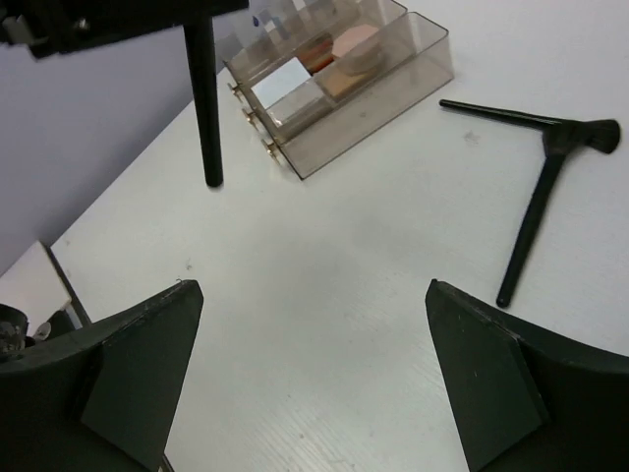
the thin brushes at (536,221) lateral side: right
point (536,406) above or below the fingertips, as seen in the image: below
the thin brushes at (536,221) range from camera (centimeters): 32.5
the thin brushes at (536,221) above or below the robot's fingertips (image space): above
